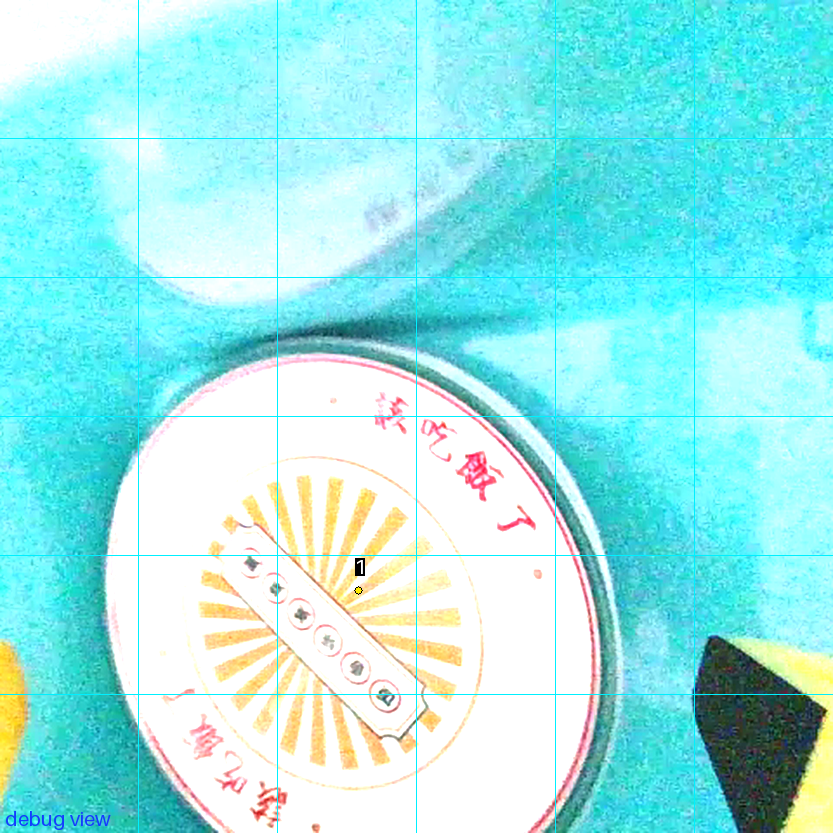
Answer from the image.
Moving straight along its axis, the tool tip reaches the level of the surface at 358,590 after 10.7cm.
